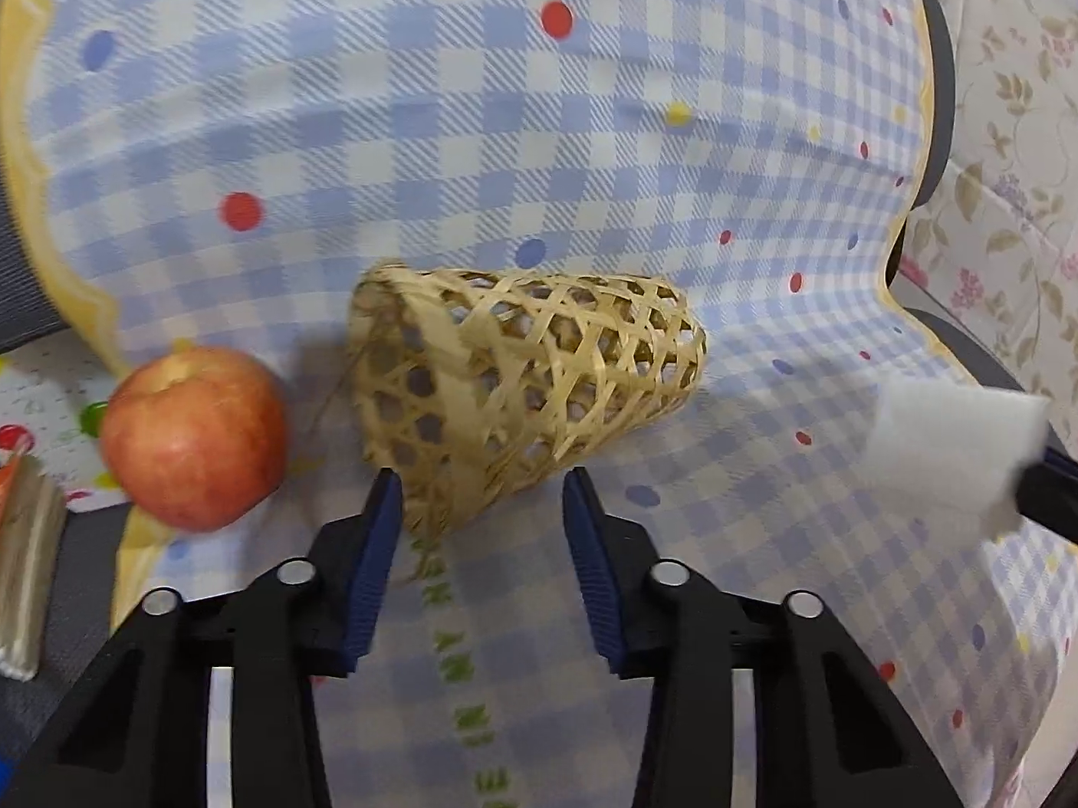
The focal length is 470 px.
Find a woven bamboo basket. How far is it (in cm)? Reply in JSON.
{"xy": [523, 380], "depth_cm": 12.9}
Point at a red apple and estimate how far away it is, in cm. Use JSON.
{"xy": [193, 438], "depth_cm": 14.1}
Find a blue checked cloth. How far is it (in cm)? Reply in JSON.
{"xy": [477, 73], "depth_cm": 13.4}
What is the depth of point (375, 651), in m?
0.13
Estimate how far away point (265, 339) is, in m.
0.18
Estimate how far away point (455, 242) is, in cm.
17.3
